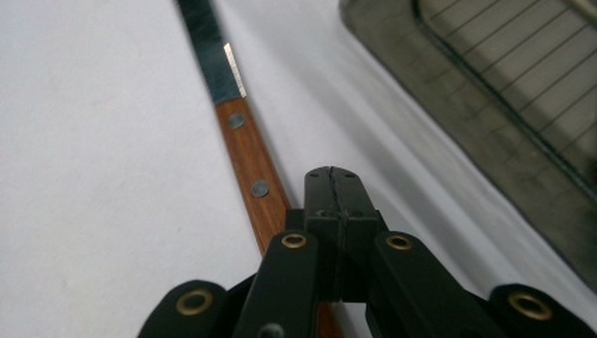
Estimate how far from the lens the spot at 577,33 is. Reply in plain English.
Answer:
About 125 mm from the camera.
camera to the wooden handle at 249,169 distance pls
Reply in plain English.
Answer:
Roughly 110 mm.
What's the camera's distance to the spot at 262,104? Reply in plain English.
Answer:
122 mm, roughly.
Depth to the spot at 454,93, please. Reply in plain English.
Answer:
Roughly 98 mm from the viewpoint.
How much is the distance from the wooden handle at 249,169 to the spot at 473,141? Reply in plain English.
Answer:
About 79 mm, straight-line.
